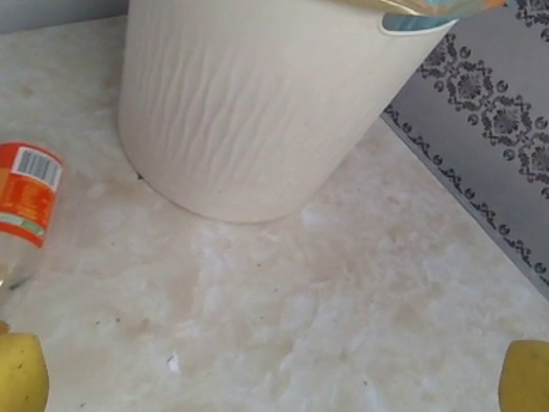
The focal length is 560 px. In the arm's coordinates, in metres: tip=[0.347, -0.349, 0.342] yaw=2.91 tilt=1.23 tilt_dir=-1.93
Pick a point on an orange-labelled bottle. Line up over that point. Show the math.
Orange-labelled bottle: pixel (13, 193)
Where the gripper would land: below the picture
Gap right in the picture ≈ -0.101 m
Gap up in the picture ≈ 0.211 m
Picture right, in the arm's axes = (cos(yaw), sin(yaw)) = (cos(2.91), sin(2.91)) = (-0.973, 0.230)
Picture up, in the arm's axes = (-sin(yaw), cos(yaw)) = (-0.230, -0.973)
Move = gap right × picture right + gap up × picture up = -0.101 × (-0.973, 0.230) + 0.211 × (-0.230, -0.973) = (0.050, -0.229) m
Goal = tip + move = (0.347, -0.349) + (0.050, -0.229) = (0.397, -0.578) m
Length of the move = √(0.050² + (-0.229)²) = 0.234 m
Lined up before moving (within 0.02 m)? 0.234 ≥ 0.02, so no
